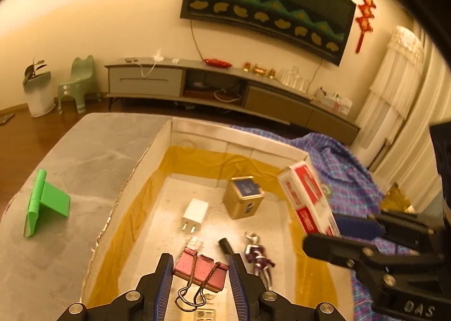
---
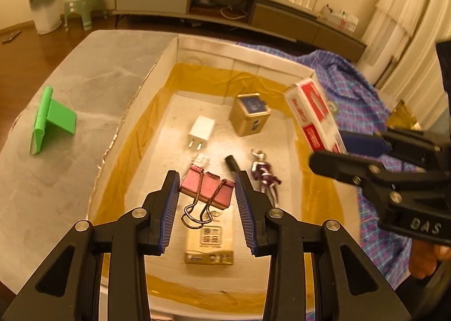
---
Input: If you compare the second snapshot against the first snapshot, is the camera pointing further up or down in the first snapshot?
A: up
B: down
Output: A
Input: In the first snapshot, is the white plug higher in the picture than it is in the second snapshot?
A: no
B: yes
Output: A
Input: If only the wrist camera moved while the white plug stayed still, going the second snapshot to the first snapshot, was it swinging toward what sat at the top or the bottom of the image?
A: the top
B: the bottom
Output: A
